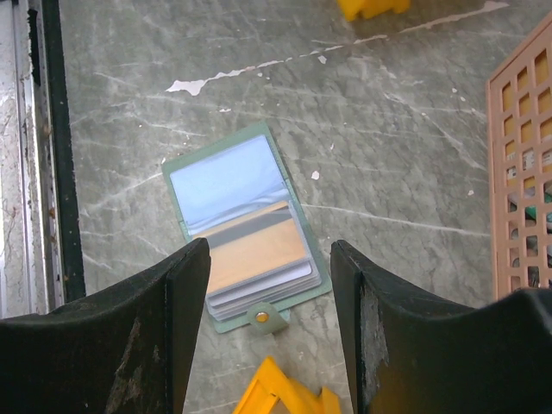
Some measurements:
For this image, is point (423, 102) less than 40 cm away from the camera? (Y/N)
Y
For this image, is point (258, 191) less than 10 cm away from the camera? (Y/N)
N
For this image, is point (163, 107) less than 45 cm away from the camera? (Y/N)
Y
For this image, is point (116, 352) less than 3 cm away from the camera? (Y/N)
N
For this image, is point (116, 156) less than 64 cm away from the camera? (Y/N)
Y
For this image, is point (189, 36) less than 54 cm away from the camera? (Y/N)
Y
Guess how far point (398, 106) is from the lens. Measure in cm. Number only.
30.3
